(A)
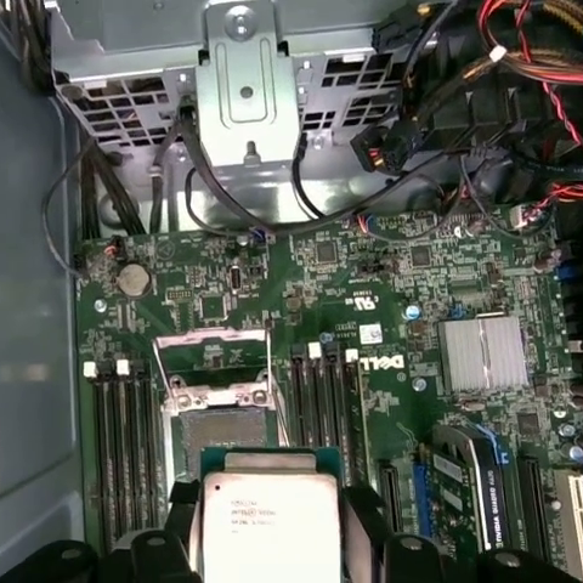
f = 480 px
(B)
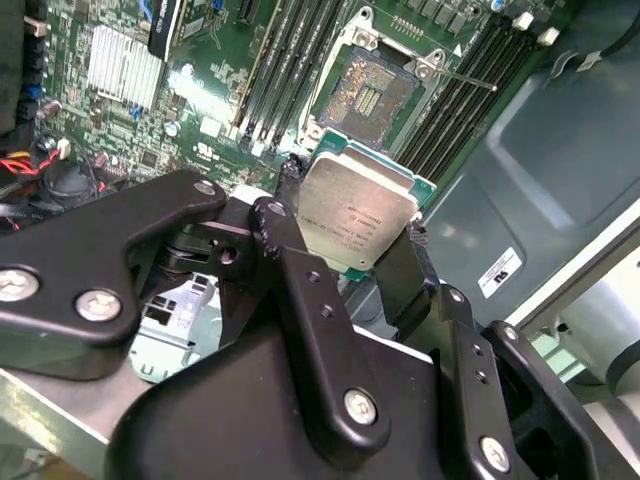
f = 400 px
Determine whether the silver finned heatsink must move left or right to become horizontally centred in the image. right
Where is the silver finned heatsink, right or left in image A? right
